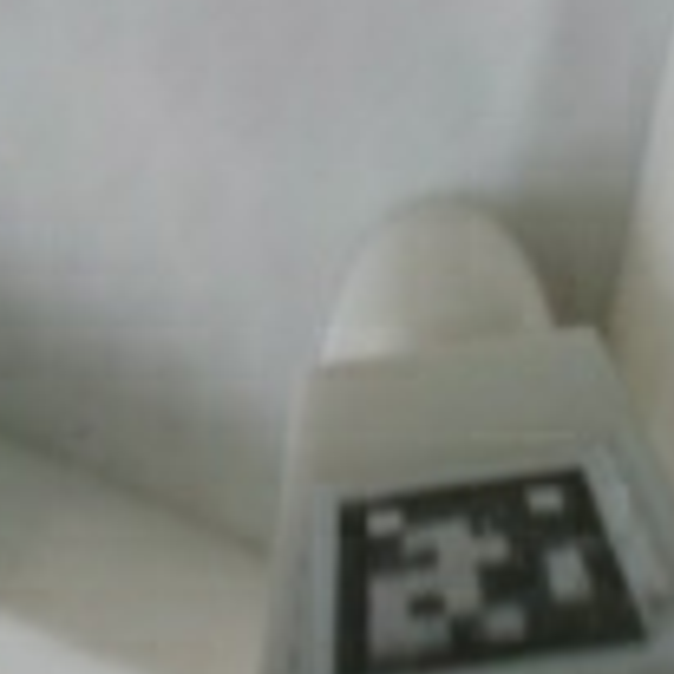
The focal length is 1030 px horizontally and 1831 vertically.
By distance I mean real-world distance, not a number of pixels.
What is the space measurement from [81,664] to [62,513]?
0.018m

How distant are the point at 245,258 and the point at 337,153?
15mm

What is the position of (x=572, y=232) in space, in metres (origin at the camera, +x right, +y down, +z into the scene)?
(0.031, -0.008, 0.135)

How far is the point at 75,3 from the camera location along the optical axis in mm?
134

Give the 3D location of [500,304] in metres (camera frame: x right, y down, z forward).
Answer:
(0.020, -0.002, 0.125)

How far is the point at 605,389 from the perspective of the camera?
0.098m

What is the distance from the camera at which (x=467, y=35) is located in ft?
0.432

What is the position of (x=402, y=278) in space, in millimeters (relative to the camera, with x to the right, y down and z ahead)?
(8, -4, 128)

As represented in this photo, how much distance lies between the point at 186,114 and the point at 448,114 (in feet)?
0.111

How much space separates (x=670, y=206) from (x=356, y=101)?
41mm

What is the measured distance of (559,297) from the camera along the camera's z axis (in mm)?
137

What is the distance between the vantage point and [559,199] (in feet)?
0.442

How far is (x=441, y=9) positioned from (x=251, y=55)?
0.080 ft

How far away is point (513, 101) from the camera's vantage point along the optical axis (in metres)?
0.133

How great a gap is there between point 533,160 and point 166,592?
5.7 centimetres

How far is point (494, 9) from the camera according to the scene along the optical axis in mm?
131

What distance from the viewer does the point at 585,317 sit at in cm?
13.7

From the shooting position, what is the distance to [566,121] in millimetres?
133
